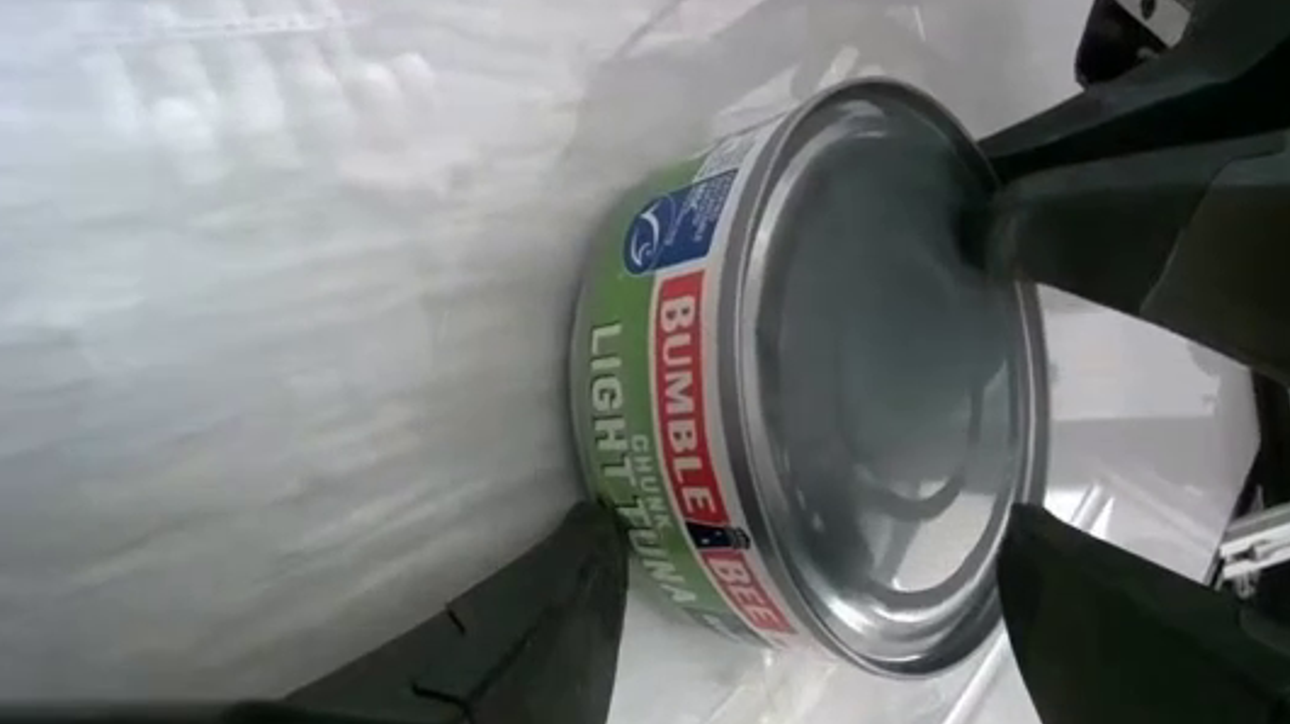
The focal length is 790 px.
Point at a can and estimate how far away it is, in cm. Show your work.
Pixel: (810, 353)
Edge pixels: (808, 100), (808, 642)
Span in pixels = 642 − 100 = 542 px
True span ≈ 7.1 cm
Distance = focal length × true span ÷ span in pixels = 790 × 7.1 ÷ 542 = 10.3 cm
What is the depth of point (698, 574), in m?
0.105
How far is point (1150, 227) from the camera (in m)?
0.130
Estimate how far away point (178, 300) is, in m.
0.074
